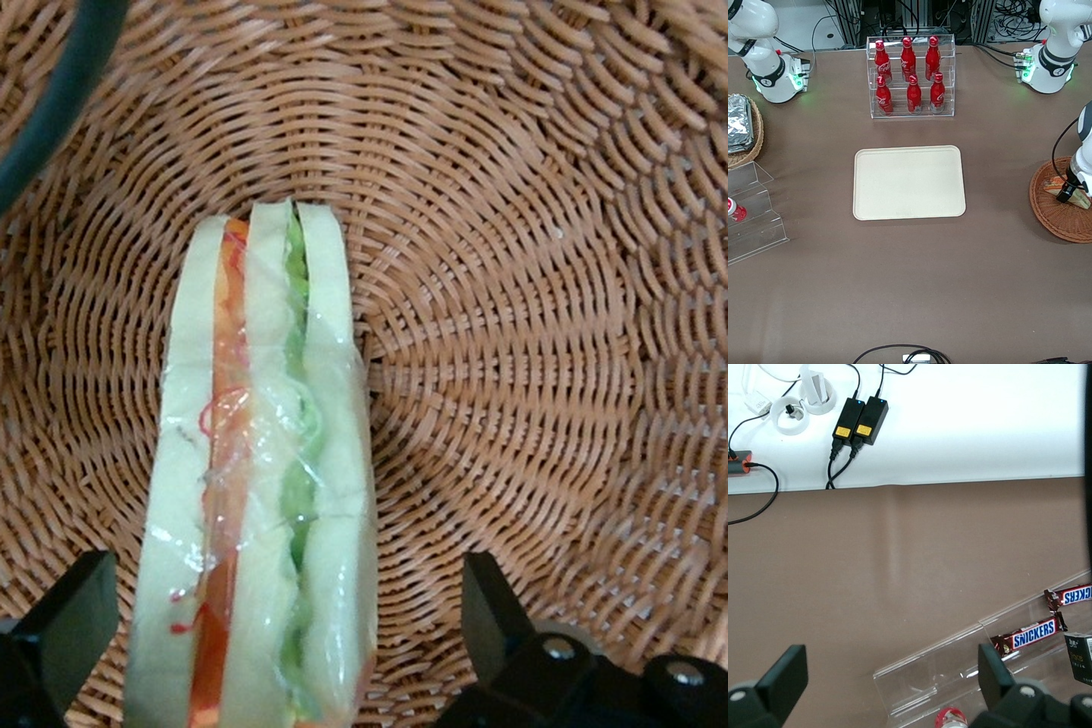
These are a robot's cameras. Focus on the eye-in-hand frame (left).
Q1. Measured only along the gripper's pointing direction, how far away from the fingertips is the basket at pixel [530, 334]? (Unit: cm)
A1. 4.8cm.

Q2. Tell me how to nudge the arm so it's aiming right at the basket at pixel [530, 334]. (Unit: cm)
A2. 7.9cm to the right / 5.8cm up.

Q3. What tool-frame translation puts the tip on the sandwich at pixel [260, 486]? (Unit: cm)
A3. 0.5cm to the left / 3.3cm up / 3.1cm back.

